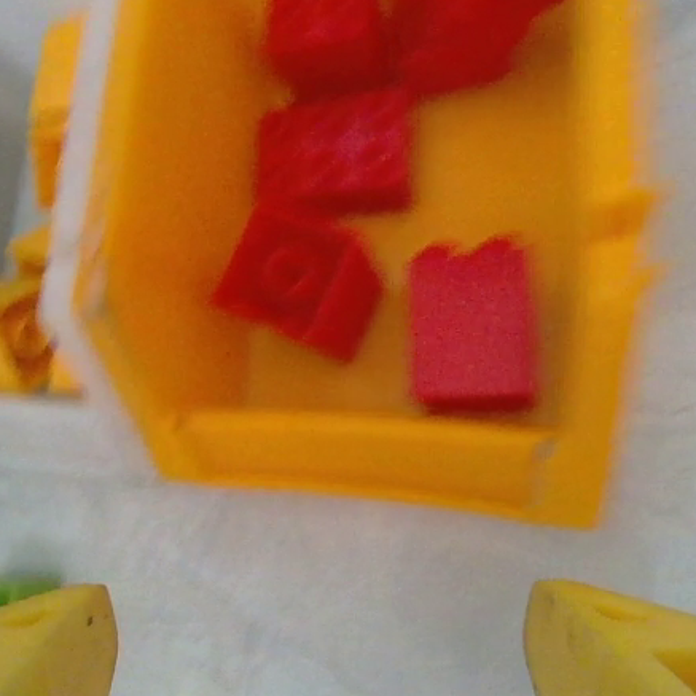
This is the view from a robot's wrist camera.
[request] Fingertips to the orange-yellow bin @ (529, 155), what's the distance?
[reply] 16 centimeters.
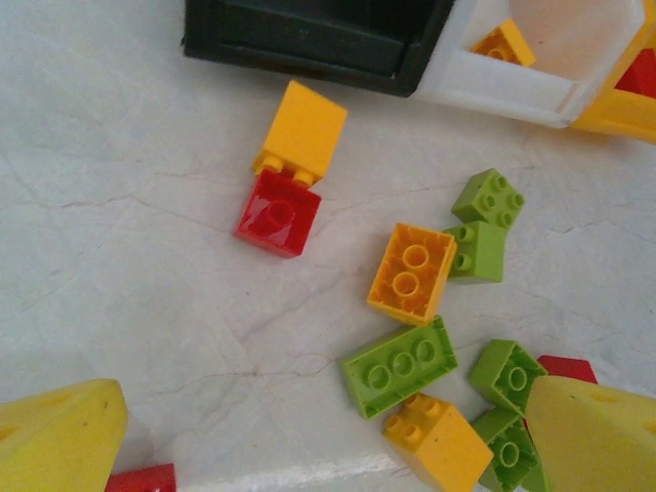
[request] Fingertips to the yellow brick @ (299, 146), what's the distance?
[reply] 13 centimeters.
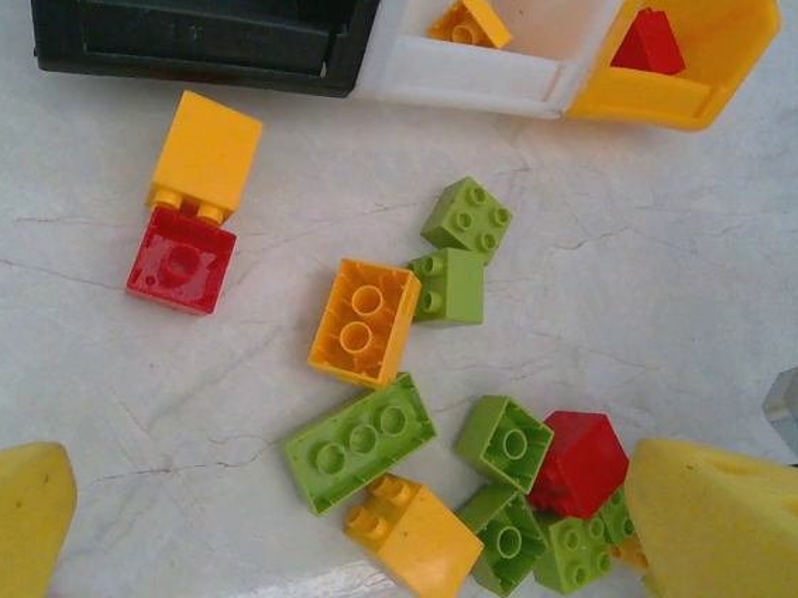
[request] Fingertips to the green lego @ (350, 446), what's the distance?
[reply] 14 centimeters.
